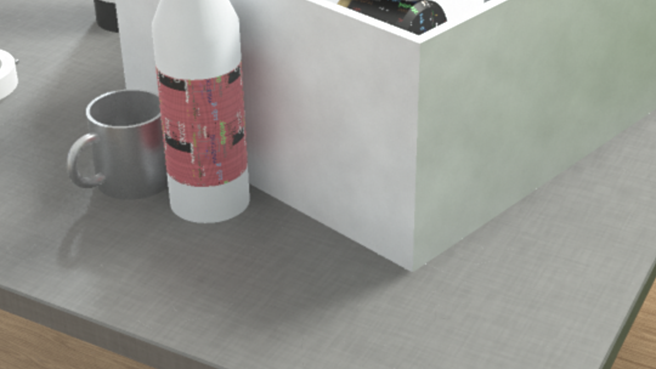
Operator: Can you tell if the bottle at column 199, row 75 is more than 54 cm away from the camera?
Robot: yes
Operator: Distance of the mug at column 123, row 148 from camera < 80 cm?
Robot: no
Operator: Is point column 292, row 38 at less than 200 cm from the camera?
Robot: yes
